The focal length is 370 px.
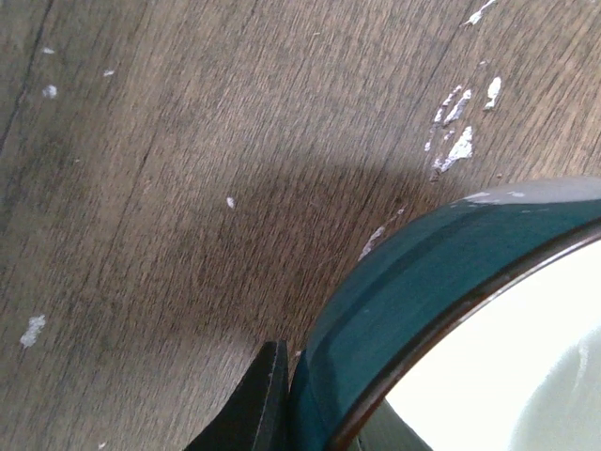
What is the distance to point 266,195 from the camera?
0.336 ft

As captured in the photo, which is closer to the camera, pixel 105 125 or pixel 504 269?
pixel 504 269

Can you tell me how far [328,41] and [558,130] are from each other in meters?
0.081

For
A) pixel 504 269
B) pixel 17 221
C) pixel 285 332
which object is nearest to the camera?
pixel 504 269

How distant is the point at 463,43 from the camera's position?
10.6 centimetres

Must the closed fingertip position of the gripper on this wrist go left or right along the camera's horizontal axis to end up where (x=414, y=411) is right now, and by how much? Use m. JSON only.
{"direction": "right", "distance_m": 0.027}

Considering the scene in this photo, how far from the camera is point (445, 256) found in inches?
2.31

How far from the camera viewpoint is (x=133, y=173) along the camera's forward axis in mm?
94

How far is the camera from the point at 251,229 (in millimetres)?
103

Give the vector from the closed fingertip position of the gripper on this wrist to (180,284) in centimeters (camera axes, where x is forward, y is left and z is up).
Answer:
(0.7, 3.5, 1.9)

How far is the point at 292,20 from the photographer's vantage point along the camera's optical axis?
96 millimetres

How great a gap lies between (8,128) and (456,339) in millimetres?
119

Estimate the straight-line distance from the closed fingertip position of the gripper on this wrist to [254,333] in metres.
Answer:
0.021

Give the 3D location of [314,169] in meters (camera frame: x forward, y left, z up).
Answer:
(0.104, -0.003, 0.017)

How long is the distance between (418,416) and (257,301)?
0.052m

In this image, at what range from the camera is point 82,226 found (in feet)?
0.307

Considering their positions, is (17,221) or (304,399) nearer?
(304,399)

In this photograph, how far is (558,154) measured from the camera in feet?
0.393

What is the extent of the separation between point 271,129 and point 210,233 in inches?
1.29

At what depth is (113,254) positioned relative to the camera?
0.316ft

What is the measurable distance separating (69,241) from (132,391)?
46mm

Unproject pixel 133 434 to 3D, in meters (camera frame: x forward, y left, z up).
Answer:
(0.106, 0.050, -0.060)

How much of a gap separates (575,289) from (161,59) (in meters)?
0.117

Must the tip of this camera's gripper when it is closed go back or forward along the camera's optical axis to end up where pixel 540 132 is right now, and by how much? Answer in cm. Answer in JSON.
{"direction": "forward", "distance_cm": 2.2}

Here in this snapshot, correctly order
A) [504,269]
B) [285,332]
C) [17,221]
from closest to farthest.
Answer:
[504,269], [17,221], [285,332]

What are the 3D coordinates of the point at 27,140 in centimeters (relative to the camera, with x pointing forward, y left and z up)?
(8.8, 6.7, 2.1)
